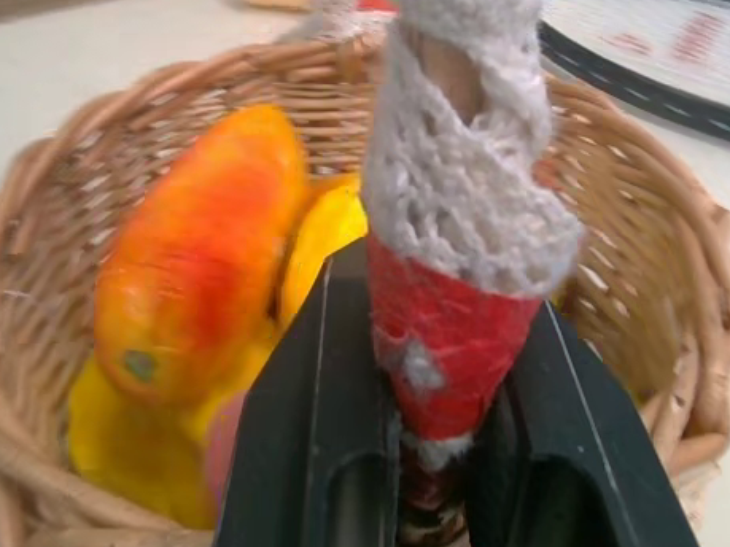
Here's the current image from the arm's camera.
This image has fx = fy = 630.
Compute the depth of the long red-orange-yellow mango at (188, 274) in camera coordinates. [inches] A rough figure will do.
Approx. 6 in

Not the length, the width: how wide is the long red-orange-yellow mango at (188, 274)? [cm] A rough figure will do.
Approx. 4 cm

